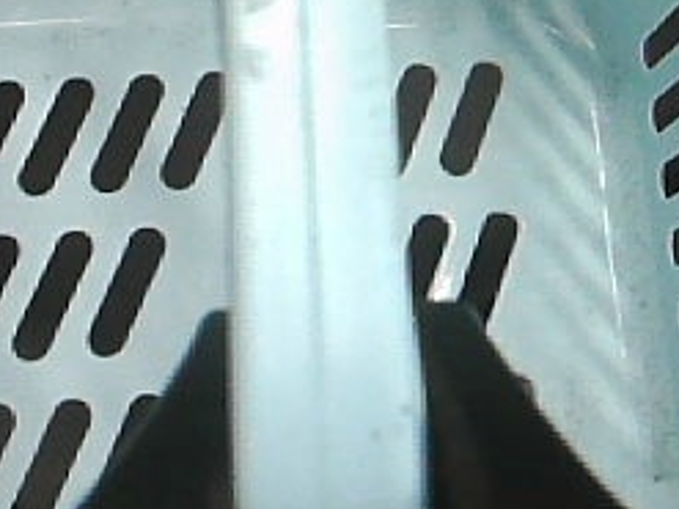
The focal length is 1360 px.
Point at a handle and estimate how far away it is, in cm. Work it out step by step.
Position in the image: (328, 383)
Endpoints: (229, 119), (388, 108)
Span in pixels = sqrt((388 - 229)^2 + (119 - 108)^2) = 159 px
Actual span: about 1.1 cm
Distance = focal length * actual span / span in pixels = 1360 * 1.1 / 159 = 9.4 cm
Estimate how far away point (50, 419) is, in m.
0.330
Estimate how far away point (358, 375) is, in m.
0.088
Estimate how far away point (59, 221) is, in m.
0.345
